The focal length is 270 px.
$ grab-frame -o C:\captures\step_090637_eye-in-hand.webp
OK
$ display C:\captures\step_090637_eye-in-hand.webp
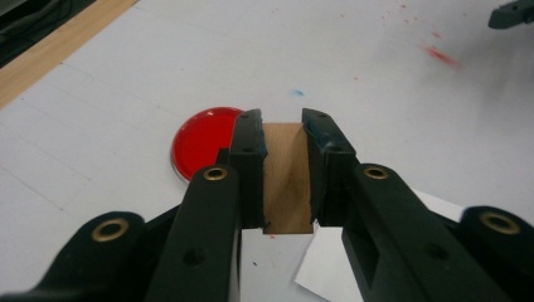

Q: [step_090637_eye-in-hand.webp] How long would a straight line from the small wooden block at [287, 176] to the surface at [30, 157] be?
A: approximately 27.6 cm
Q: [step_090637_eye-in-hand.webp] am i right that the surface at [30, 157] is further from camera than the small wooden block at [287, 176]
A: yes
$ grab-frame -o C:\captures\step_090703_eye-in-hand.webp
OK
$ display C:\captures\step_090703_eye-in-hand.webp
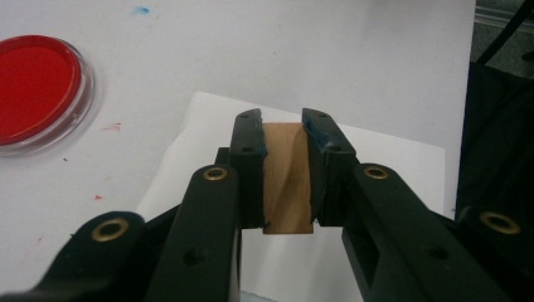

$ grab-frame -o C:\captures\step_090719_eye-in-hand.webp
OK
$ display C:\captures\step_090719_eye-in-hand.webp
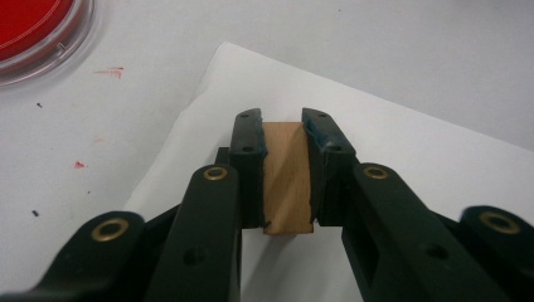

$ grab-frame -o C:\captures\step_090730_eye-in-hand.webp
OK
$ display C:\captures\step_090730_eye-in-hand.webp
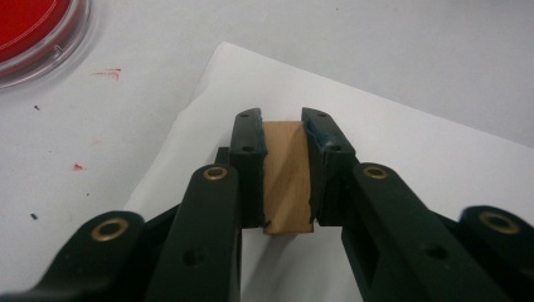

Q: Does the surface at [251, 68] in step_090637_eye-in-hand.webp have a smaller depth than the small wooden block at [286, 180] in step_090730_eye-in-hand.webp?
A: no
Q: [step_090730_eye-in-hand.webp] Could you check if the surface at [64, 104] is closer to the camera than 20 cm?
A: yes
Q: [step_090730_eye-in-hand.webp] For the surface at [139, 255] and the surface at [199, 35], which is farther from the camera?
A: the surface at [199, 35]
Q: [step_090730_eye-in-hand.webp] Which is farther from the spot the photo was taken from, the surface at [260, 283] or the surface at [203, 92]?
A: the surface at [203, 92]
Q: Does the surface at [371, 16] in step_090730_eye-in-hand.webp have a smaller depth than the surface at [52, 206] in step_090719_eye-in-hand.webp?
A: no
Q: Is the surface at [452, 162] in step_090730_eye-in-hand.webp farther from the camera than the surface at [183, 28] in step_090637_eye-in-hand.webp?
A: no
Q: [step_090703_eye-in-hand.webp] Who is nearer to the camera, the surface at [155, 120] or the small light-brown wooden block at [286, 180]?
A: the small light-brown wooden block at [286, 180]
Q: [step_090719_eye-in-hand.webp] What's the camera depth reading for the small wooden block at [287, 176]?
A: approximately 9.2 cm
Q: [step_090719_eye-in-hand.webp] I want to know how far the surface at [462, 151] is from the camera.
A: approximately 11.4 cm
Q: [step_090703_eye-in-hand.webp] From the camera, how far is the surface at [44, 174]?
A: approximately 15.5 cm
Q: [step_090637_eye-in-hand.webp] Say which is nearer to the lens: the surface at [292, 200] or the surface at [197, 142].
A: the surface at [292, 200]
